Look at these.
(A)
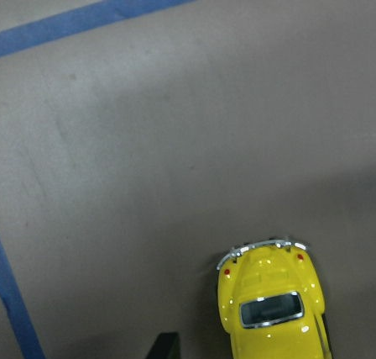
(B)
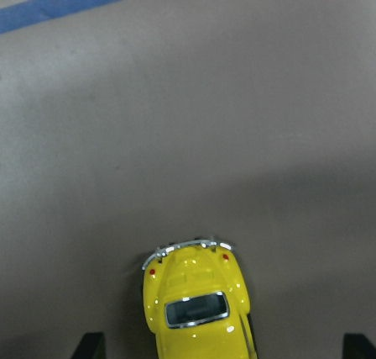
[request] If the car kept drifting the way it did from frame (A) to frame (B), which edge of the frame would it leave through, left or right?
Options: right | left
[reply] left
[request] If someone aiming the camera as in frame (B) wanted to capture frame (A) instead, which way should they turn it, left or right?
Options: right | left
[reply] left
